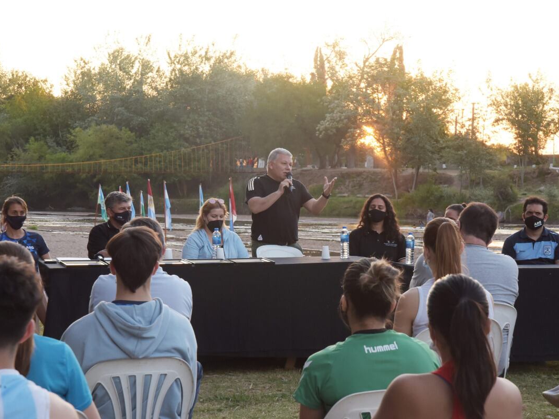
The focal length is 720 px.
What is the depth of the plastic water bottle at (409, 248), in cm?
699.2
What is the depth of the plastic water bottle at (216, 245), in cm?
698.4
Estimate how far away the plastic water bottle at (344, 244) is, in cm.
703.1
